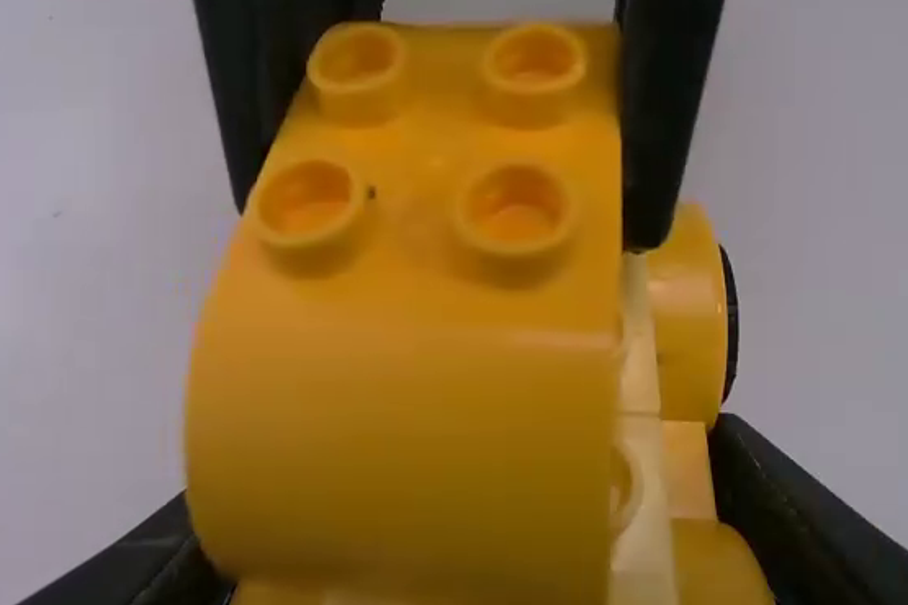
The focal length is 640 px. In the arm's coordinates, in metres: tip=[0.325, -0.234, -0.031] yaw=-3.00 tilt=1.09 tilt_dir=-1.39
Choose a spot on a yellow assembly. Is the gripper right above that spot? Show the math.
Yellow assembly: at (396, 430)
Where the gripper would land: (496, 455)
Gap right in the picture: about -0.003 m
Gap up in the picture: about -0.013 m (measured parallel to the ground, though from here the point appears above the landing spot)
Picture right, in the arm's axes = (cos(yaw), sin(yaw)) = (cos(-3.00), sin(-3.00)) = (-0.990, -0.141)
Picture up, in the arm's axes = (-sin(yaw), cos(yaw)) = (0.141, -0.990)
Move = gap right * picture right + gap up * picture up = -0.003 * (-0.990, -0.141) + (-0.013) * (0.141, -0.990) = (0.001, 0.013) m
Goal = tip + move = (0.325, -0.234) + (0.001, 0.013) = (0.326, -0.221) m
Length of the move = sqrt(0.001^2 + 0.013^2) = 0.013 m
Lined up (within 0.02 m)? 0.013 < 0.02, so yes
